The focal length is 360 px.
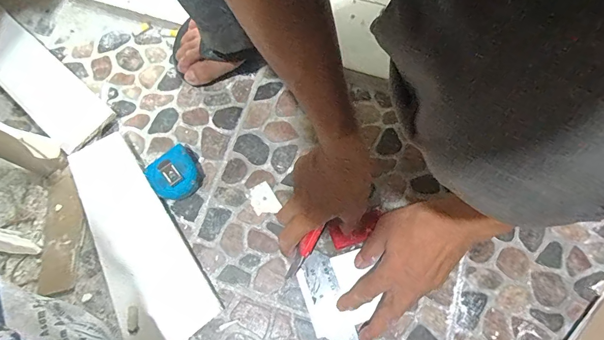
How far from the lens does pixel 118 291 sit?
42.5cm

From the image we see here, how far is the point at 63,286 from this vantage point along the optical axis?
441 millimetres

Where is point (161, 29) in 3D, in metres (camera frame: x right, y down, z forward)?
(-0.217, -0.217, 0.555)

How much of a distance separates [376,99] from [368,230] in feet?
0.63

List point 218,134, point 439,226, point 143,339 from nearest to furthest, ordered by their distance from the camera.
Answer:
point 439,226 < point 143,339 < point 218,134

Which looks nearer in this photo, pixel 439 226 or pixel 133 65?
pixel 439 226

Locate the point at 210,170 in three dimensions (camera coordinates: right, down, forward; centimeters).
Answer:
(-12.5, 0.1, 48.9)

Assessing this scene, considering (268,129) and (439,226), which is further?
(268,129)

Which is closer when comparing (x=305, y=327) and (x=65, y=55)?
(x=305, y=327)

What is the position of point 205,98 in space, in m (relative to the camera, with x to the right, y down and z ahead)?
(-0.142, -0.104, 0.525)

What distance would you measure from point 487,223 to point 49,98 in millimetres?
581

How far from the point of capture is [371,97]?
0.52 meters

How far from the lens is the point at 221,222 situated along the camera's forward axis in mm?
468

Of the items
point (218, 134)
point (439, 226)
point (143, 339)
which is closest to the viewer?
point (439, 226)

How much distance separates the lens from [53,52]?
1.786ft

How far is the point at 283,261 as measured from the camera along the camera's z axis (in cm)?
45.1

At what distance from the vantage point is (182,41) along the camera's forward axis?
20.19 inches

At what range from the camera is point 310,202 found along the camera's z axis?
1.255ft

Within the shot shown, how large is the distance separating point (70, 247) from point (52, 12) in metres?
0.38

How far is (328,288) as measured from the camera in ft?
1.41

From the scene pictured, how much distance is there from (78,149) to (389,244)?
416mm

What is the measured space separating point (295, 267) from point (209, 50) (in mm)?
309

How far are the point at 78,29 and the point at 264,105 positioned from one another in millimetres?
322
